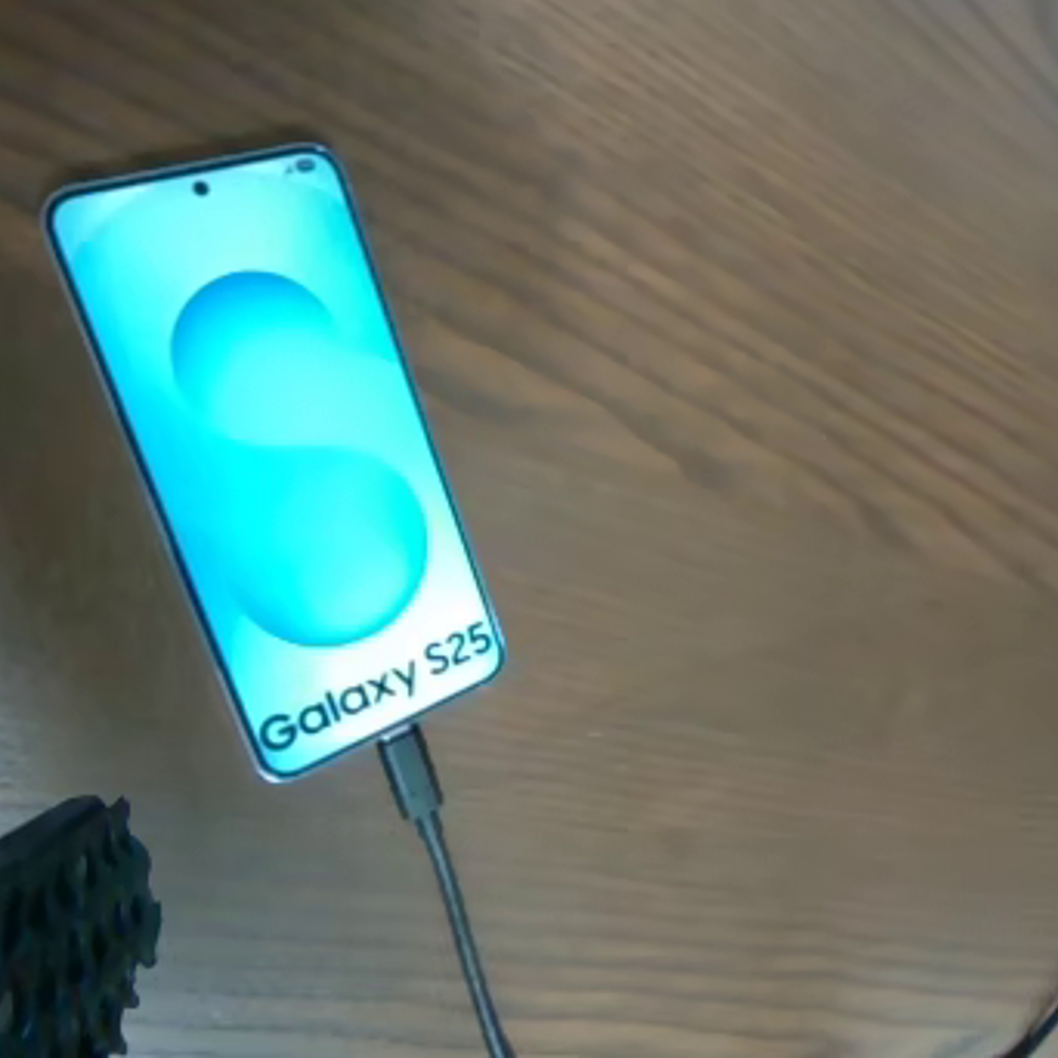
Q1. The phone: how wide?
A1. approximately 2.7 inches

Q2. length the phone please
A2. approximately 5.7 inches

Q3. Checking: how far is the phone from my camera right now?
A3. approximately 9.3 inches

